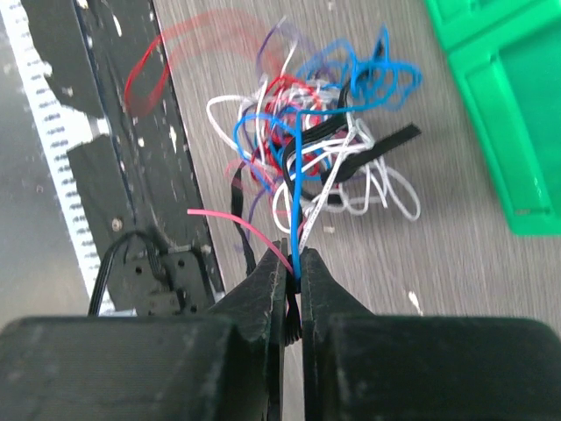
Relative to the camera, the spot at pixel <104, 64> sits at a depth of 0.305 m.
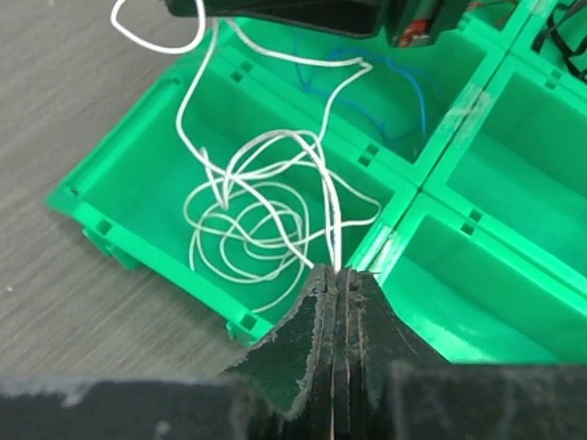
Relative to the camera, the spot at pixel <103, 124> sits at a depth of 0.408 m.
